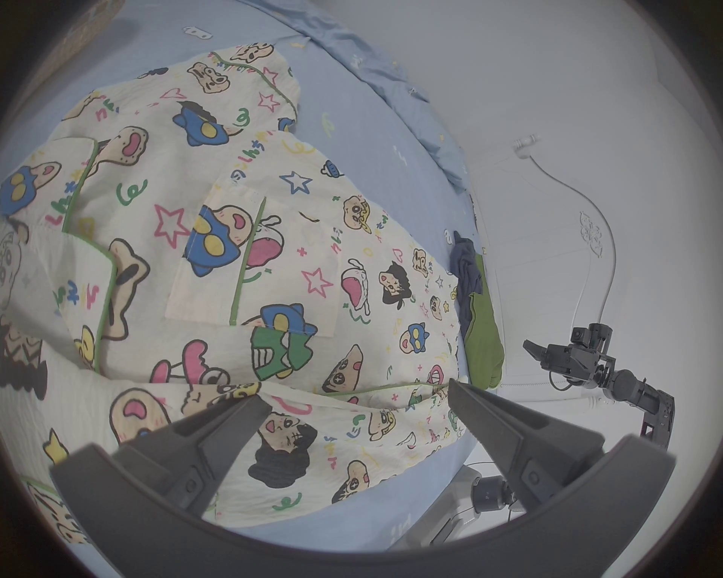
Am I right that the spot at pixel 256,196 is closer to the camera than the spot at pixel 378,199, or not? Format: JSON
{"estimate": true}
Estimate how far from the lens the spot at pixel 313,274 is. In cm, please. Format: JSON
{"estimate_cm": 15.2}
distance camera the spot at pixel 337,259
In cm, please. Format: JSON
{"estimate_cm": 17.1}
Distance of the spot at pixel 468,240 from the lens (cm)? Format: JSON
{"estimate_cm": 50.3}
Range to the spot at pixel 276,158 (cm)? Format: JSON
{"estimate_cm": 13.5}
Work out how far the spot at pixel 392,420 is from the camera's viewpoint. In cm, please. Format: JSON
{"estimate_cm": 14.3}
